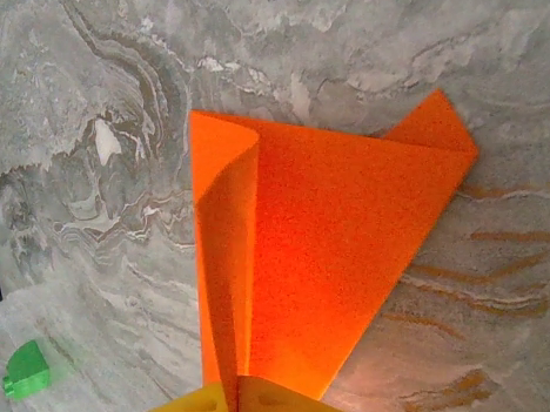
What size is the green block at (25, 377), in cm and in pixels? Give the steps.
Real span ≈ 3.6 cm
Opposite edges: (13, 354), (33, 393)
Span in pixels = sqrt((33 - 13)^2 + (393 - 354)^2) = 44 px
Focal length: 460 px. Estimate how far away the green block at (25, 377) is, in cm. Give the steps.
Distance = focal length * real span / span in pixels = 460 * 3.6 / 44 = 37.6 cm
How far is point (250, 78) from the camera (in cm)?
11.4
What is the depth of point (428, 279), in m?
0.091
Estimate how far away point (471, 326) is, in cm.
8.7
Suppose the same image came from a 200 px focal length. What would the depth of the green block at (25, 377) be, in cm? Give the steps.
Distance = focal length * real span / span in pixels = 200 * 3.6 / 44 = 16.4 cm
